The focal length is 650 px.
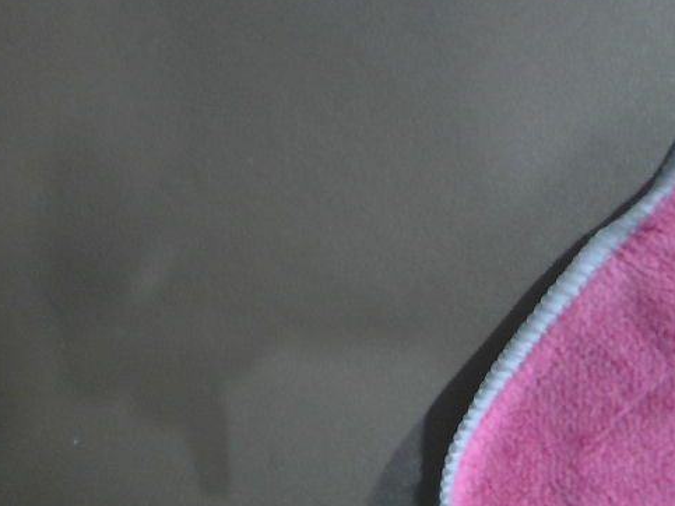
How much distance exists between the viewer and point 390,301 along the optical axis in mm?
169

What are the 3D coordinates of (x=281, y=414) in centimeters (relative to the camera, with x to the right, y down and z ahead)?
(-1.5, 4.3, 17.4)

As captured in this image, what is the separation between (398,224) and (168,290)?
2.46 inches

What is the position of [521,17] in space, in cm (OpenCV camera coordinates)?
(4.6, -5.9, 15.9)

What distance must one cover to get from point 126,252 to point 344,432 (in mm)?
74

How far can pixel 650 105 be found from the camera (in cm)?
16.0

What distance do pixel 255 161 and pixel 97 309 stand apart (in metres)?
0.057

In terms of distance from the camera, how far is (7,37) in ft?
0.554

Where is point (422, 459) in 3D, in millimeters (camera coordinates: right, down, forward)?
(23, 54, 172)

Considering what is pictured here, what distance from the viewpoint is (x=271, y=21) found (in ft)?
0.537

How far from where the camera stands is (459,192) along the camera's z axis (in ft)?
0.541

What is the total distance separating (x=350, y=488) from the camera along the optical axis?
0.573ft

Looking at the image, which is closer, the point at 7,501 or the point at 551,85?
the point at 551,85

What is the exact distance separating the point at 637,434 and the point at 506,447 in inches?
1.33

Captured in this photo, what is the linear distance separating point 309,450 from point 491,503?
0.050 metres

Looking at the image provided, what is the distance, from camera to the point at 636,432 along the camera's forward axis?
16.6 cm

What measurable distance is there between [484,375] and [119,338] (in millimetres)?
96

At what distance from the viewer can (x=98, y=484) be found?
0.179 meters

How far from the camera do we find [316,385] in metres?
0.172
